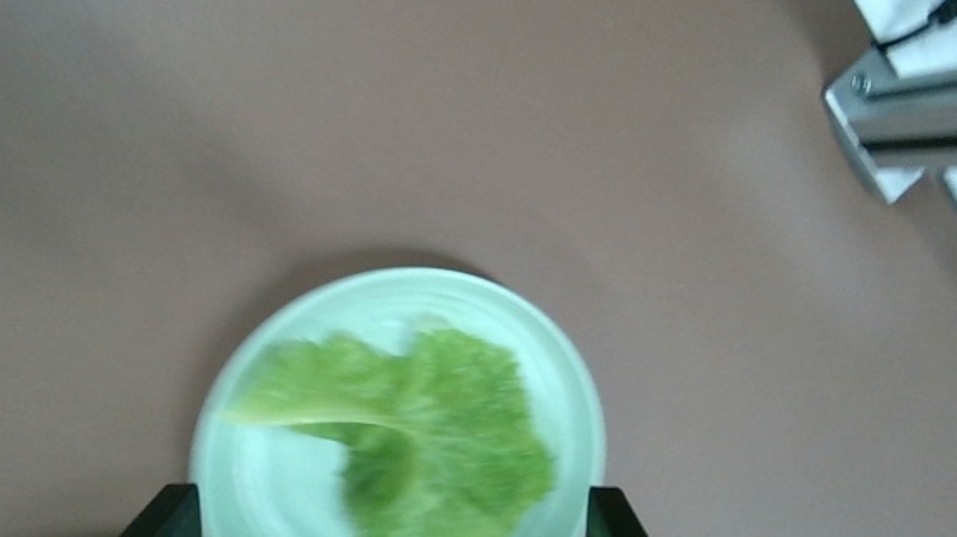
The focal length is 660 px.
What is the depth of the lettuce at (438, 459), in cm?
34.7
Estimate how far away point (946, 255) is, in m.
0.401
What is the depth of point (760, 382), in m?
0.383
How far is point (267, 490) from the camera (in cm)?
31.9
